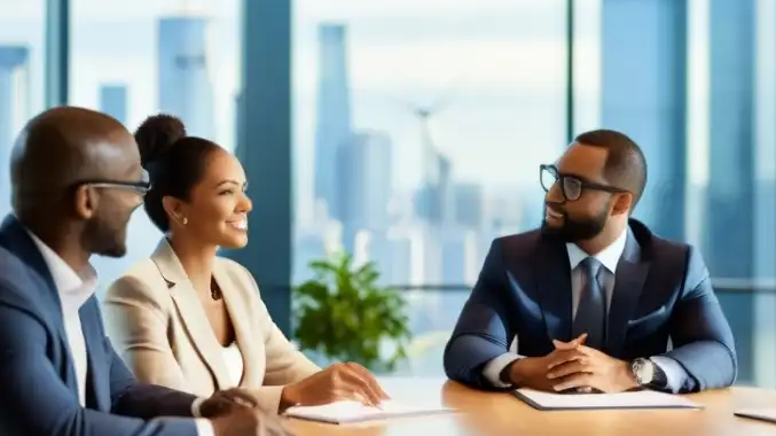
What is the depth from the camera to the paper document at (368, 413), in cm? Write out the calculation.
Edge pixels: (285, 412), (451, 412)
Actual size across the line of sight ≈ 36.5 cm
Apparent size = 451 − 285 = 166 px
Focal length ≈ 1320 px
Depth = focal length × actual size / apparent size = 1320 × 36.5 / 166 = 290.2 cm
